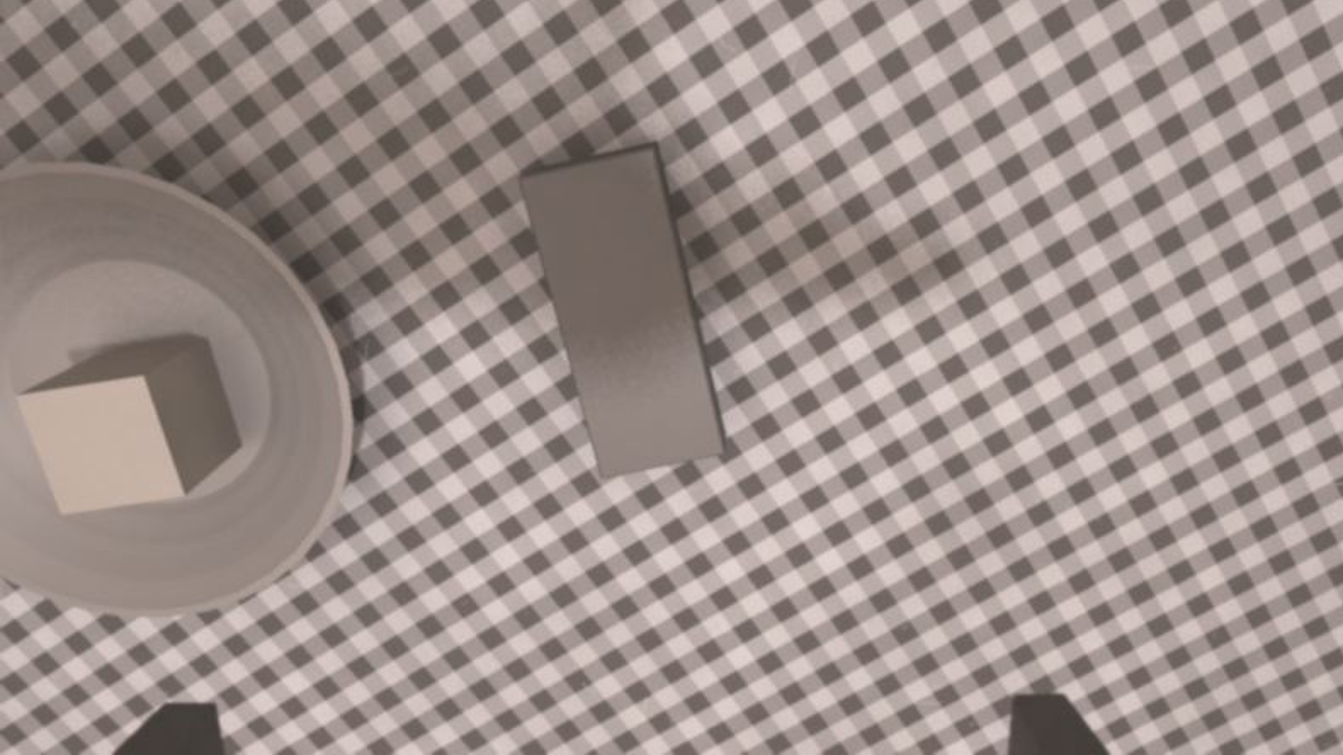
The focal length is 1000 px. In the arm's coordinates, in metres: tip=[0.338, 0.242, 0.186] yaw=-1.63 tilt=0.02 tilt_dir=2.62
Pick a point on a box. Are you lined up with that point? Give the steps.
Box: pixel (626, 308)
Spot straight below the gripper: (674, 333)
Error right in the picture: about -0.016 m
Error up in the picture: about 0.008 m
Picture right, in the arm's axes = (cos(yaw), sin(yaw)) = (cos(-1.63), sin(-1.63)) = (-0.059, -0.998)
Picture up, in the arm's axes = (-sin(yaw), cos(yaw)) = (0.998, -0.059)
Move = error right * picture right + error up * picture up = -0.016 * (-0.059, -0.998) + 0.008 * (0.998, -0.059) = (0.009, 0.015) m
Goal = tip + move = (0.338, 0.242) + (0.009, 0.015) = (0.347, 0.257) m
Distance to move = sqrt(0.009^2 + 0.015^2) = 0.017 m
Lined up (within 0.02 m)? 0.017 < 0.02, so yes
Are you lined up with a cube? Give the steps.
Cube: pixel (131, 425)
Spot straight below the gripper: (674, 333)
Error right in the picture: about -0.159 m
Error up in the picture: about -0.021 m
Picture right, in the arm's axes = (cos(yaw), sin(yaw)) = (cos(-1.63), sin(-1.63)) = (-0.059, -0.998)
Picture up, in the arm's axes = (-sin(yaw), cos(yaw)) = (0.998, -0.059)
Move = error right * picture right + error up * picture up = -0.159 * (-0.059, -0.998) + (-0.021) * (0.998, -0.059) = (-0.012, 0.160) m
Goal = tip + move = (0.338, 0.242) + (-0.012, 0.160) = (0.326, 0.402) m
Distance to move = sqrt((-0.012)^2 + 0.160^2) = 0.160 m
Lined up (within 0.02 m)? 0.160 >= 0.02, so no
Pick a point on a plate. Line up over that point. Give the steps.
Plate: pixel (141, 291)
Spot straight below the gripper: (674, 333)
Error right in the picture: about -0.172 m
Error up in the picture: about 0.010 m
Picture right, in the arm's axes = (cos(yaw), sin(yaw)) = (cos(-1.63), sin(-1.63)) = (-0.059, -0.998)
Picture up, in the arm's axes = (-sin(yaw), cos(yaw)) = (0.998, -0.059)
Move = error right * picture right + error up * picture up = -0.172 * (-0.059, -0.998) + 0.010 * (0.998, -0.059) = (0.020, 0.171) m
Goal = tip + move = (0.338, 0.242) + (0.020, 0.171) = (0.358, 0.413) m
Distance to move = sqrt(0.020^2 + 0.171^2) = 0.172 m
Lined up already (within 0.02 m)? 0.172 >= 0.02, so no
